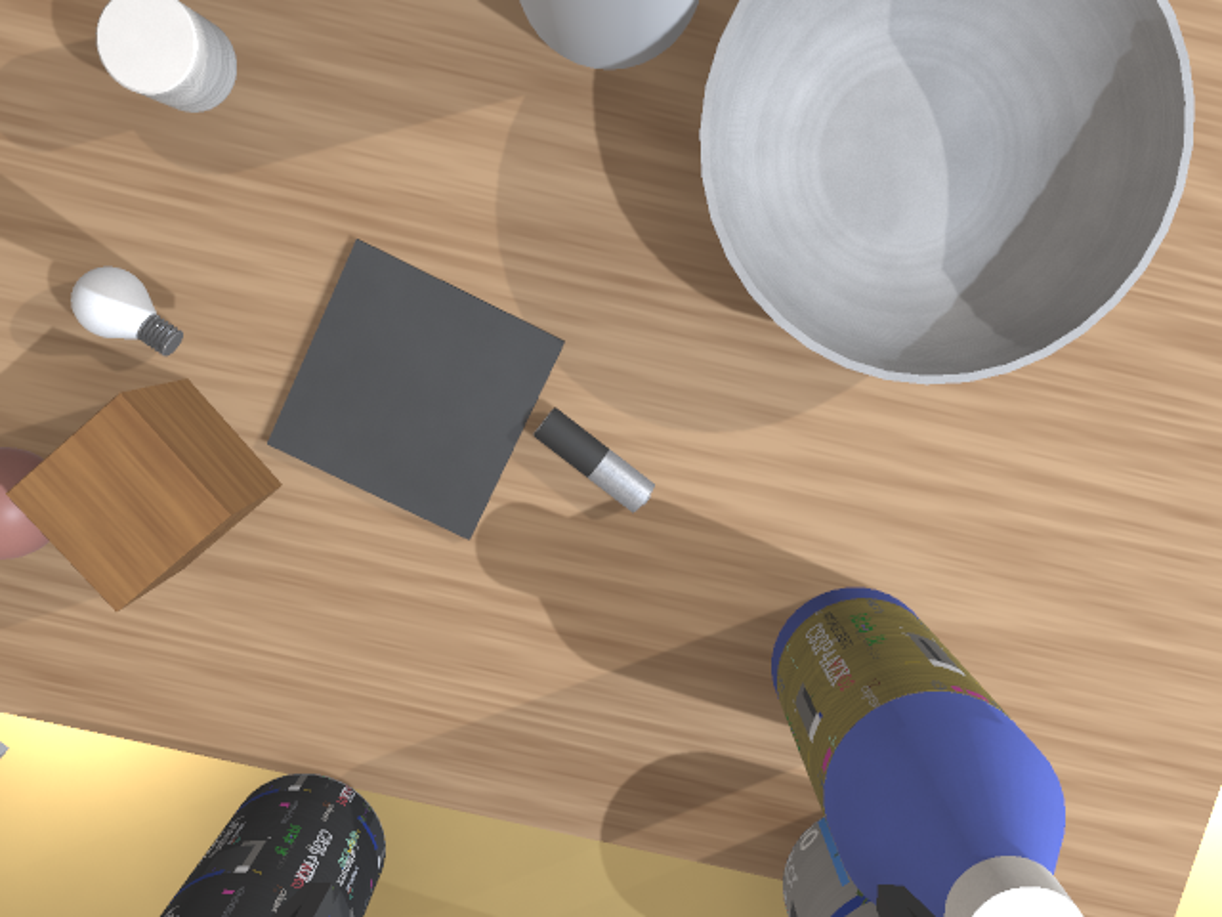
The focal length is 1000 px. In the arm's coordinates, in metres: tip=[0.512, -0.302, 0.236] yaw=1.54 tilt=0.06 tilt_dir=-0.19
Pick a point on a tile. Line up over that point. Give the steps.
Tile: pixel (415, 390)
Spot straight below the gripper: (612, 532)
Offset right in the picture ≈ -0.077 m
Offset up in the picture ≈ 0.058 m
Picture right, in the arm's axes = (cos(yaw), sin(yaw)) = (cos(1.54), sin(1.54)) = (0.031, 1.000)
Picture up, in the arm's axes = (-sin(yaw), cos(yaw)) = (-1.000, 0.031)
Move = offset right × picture right + offset up × picture up = -0.077 × (0.031, 1.000) + 0.058 × (-1.000, 0.031) = (-0.060, -0.075) m
Goal = tip + move = (0.512, -0.302) + (-0.060, -0.075) = (0.452, -0.377) m
Length of the move = √((-0.060)² + (-0.075)²) = 0.096 m
Lined up before the move (within 0.02 m)? 0.096 ≥ 0.02, so no
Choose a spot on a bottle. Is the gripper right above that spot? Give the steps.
Bottle: pixel (917, 763)
Spot straight below the gripper: (612, 532)
Offset right in the picture ≈ 0.085 m
Offset up in the picture ≈ -0.031 m
Picture right, in the arm's axes = (cos(yaw), sin(yaw)) = (cos(1.54), sin(1.54)) = (0.031, 1.000)
Picture up, in the arm's axes = (-sin(yaw), cos(yaw)) = (-1.000, 0.031)
Move = offset right × picture right + offset up × picture up = 0.085 × (0.031, 1.000) + (-0.031) × (-1.000, 0.031) = (0.034, 0.084) m
Goal = tip + move = (0.512, -0.302) + (0.034, 0.084) = (0.546, -0.218) m
Length of the move = √(0.034² + 0.084²) = 0.091 m
Lined up (within 0.02 m)? 0.091 ≥ 0.02, so no
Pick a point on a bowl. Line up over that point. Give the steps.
Bowl: pixel (944, 170)
Spot straight below the gripper: (612, 532)
Offset right in the picture ≈ 0.124 m
Offset up in the picture ≈ 0.141 m
Picture right, in the arm's axes = (cos(yaw), sin(yaw)) = (cos(1.54), sin(1.54)) = (0.031, 1.000)
Picture up, in the arm's axes = (-sin(yaw), cos(yaw)) = (-1.000, 0.031)
Move = offset right × picture right + offset up × picture up = 0.124 × (0.031, 1.000) + 0.141 × (-1.000, 0.031) = (-0.137, 0.128) m
Goal = tip + move = (0.512, -0.302) + (-0.137, 0.128) = (0.375, -0.174) m
Length of the move = √((-0.137)² + 0.128²) = 0.187 m
Lined up before the move (within 0.02 m)? 0.187 ≥ 0.02, so no
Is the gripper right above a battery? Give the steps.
Battery: pixel (594, 461)
Spot straight below the gripper: (612, 532)
Offset right in the picture ≈ -0.007 m
Offset up in the picture ≈ 0.032 m
Picture right, in the arm's axes = (cos(yaw), sin(yaw)) = (cos(1.54), sin(1.54)) = (0.031, 1.000)
Picture up, in the arm's axes = (-sin(yaw), cos(yaw)) = (-1.000, 0.031)
Move = offset right × picture right + offset up × picture up = -0.007 × (0.031, 1.000) + 0.032 × (-1.000, 0.031) = (-0.032, -0.006) m
Goal = tip + move = (0.512, -0.302) + (-0.032, -0.006) = (0.480, -0.308) m
Length of the move = √((-0.032)² + (-0.006)²) = 0.033 m
Lined up (within 0.02 m)? 0.033 ≥ 0.02, so no
